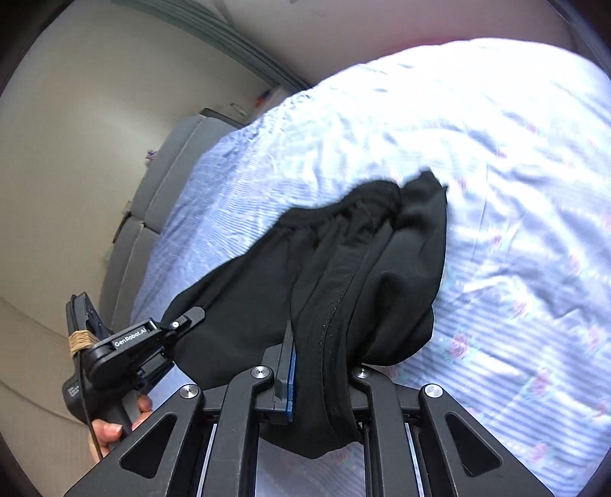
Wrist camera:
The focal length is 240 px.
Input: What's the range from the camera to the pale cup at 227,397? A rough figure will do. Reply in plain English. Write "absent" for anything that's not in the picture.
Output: absent
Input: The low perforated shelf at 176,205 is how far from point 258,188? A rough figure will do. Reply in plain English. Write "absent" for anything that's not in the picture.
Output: absent
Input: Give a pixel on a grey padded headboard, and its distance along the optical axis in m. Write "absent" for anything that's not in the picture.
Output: 160,191, 1.3 m
